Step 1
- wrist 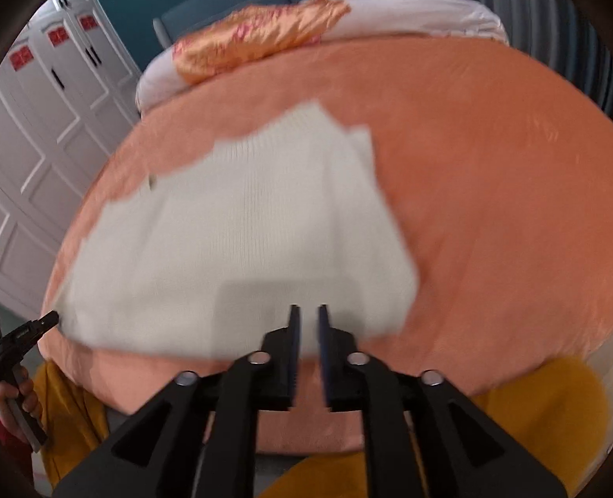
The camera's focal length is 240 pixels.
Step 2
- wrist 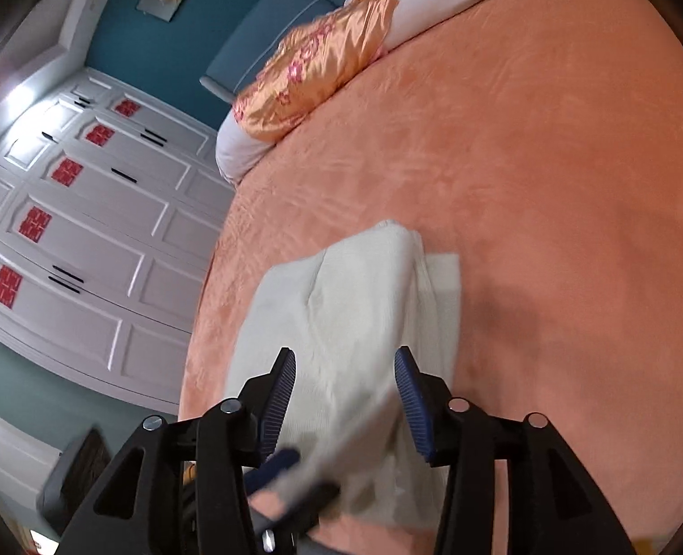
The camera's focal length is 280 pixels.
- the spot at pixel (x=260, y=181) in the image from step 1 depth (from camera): 22.7 cm.
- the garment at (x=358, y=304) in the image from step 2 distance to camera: 19.4 cm.
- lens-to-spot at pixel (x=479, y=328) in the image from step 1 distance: 13.1 cm.
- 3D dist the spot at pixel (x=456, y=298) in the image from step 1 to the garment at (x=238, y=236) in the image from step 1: 17.8 cm.
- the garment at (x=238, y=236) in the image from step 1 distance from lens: 19.7 cm.
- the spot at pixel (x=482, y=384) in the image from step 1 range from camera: 11.1 cm.
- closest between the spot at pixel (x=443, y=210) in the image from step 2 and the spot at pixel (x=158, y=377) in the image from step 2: The spot at pixel (x=443, y=210) in the image from step 2.
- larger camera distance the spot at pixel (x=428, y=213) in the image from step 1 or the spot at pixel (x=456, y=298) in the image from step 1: The spot at pixel (x=428, y=213) in the image from step 1.
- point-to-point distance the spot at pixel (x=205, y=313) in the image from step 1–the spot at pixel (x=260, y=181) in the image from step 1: 13.2 cm.
